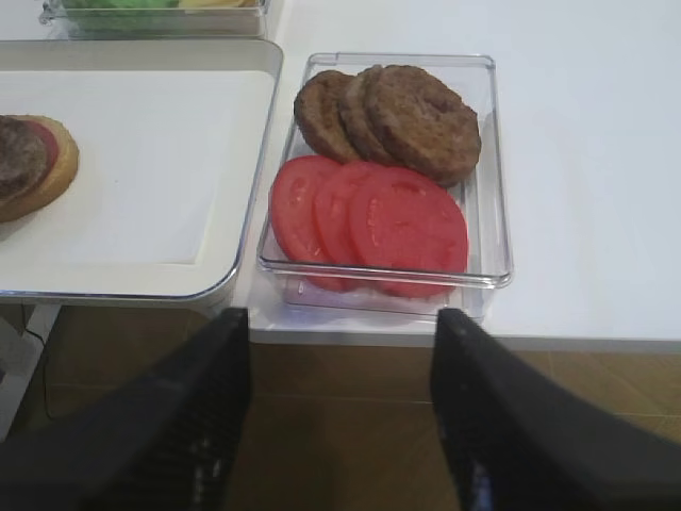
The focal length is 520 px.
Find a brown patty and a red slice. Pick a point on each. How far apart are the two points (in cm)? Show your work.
Brown patty: at (421, 121), depth ≈ 34.0 cm
Red slice: at (408, 226), depth ≈ 30.9 cm
Offset across the image ≈ 7.0 cm
Depth offset = 34.0 - 30.9 = 3.1 cm
Straight-line distance = √(offset across the image² + depth offset²) = √(7.0² + 3.1²) = 7.7 cm
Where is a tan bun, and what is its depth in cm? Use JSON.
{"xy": [57, 180], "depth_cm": 36.3}
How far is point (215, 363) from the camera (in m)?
0.093
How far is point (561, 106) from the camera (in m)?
0.412
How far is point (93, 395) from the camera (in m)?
1.157
